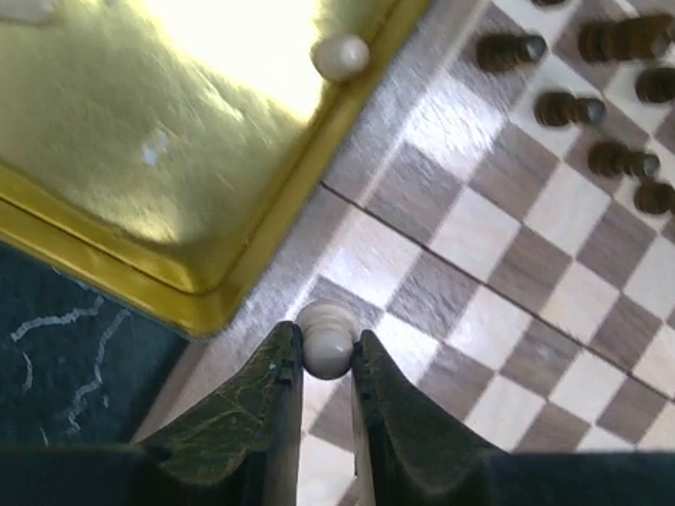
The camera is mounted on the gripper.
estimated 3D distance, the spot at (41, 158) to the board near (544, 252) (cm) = 19.6
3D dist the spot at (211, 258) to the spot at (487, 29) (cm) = 13.4
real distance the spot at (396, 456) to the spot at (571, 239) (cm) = 21.0
